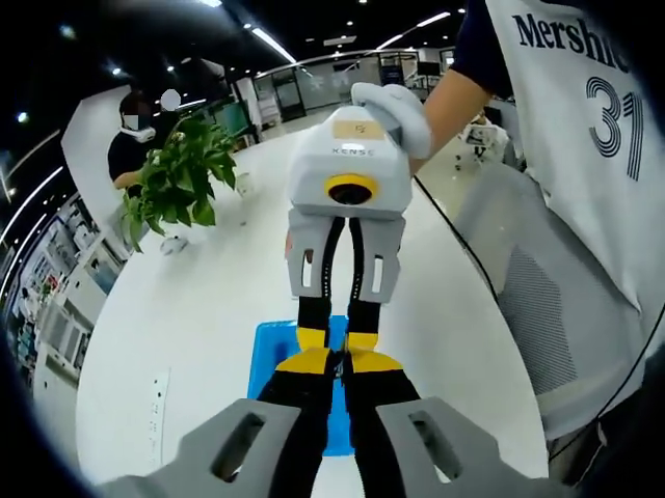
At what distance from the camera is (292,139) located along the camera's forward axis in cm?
126.6

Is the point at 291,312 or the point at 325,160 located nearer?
the point at 325,160

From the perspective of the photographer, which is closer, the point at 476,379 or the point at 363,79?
the point at 476,379

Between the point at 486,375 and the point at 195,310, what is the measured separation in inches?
20.58

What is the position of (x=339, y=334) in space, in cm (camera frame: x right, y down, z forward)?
(0.3, 10.8, 26.5)

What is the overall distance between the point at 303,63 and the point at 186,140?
6.252 metres

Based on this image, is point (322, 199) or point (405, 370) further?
point (405, 370)

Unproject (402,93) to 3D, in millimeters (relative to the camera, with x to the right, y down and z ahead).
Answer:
(39, -91, 100)

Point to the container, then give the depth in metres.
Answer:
(271,359), 0.269 metres

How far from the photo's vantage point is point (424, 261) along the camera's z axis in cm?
35.9

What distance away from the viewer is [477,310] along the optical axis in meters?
0.267

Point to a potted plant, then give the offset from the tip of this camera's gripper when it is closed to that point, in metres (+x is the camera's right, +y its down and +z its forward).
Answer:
(171, 175), offset (-0.372, -0.224, 0.253)

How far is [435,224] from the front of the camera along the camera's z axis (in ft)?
1.381

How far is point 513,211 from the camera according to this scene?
278mm

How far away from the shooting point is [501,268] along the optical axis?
0.328 m

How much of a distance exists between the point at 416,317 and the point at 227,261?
1.390ft

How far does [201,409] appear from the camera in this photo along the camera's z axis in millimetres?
224

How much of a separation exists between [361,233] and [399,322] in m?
0.190

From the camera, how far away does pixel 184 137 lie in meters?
0.409
